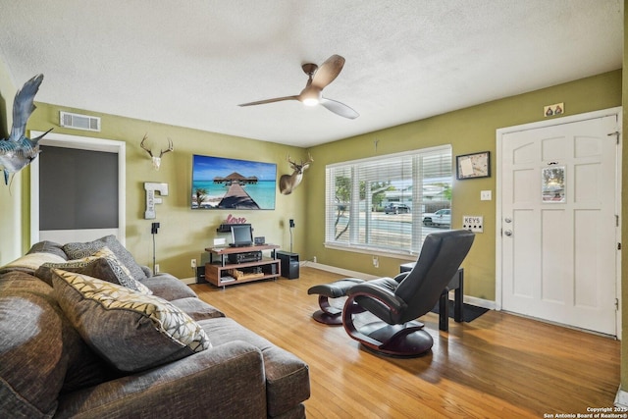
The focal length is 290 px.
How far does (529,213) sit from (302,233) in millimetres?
3980

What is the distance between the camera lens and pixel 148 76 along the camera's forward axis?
2.89 metres

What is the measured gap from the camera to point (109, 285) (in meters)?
1.23

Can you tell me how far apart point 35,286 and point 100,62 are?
222 centimetres

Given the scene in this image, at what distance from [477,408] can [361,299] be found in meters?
1.06

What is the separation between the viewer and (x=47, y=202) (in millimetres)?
3949

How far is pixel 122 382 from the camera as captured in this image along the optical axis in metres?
1.00

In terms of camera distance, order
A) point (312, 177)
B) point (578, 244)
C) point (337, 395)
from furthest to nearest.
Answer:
1. point (312, 177)
2. point (578, 244)
3. point (337, 395)

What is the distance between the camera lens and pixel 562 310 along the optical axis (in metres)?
3.04

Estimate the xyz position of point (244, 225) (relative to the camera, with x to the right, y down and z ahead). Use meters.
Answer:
(-1.19, 0.27, 5.03)

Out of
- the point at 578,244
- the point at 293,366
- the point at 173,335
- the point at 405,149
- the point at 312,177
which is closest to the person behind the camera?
the point at 173,335

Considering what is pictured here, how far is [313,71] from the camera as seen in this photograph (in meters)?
2.68

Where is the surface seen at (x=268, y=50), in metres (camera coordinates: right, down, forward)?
(-0.38, -1.32, 2.44)

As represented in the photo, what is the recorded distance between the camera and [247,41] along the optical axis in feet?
7.61

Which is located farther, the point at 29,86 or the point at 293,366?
the point at 29,86

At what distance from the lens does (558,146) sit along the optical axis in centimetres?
307

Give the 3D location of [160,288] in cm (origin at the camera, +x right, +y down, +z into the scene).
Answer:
(-134, 69, 255)

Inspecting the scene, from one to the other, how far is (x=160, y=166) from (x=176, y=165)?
23 cm

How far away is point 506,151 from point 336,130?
2492 mm

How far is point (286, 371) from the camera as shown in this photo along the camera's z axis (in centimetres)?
130

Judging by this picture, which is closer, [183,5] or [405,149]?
[183,5]

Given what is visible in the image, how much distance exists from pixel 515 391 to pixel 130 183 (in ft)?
15.9

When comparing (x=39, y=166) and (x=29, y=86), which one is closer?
(x=29, y=86)
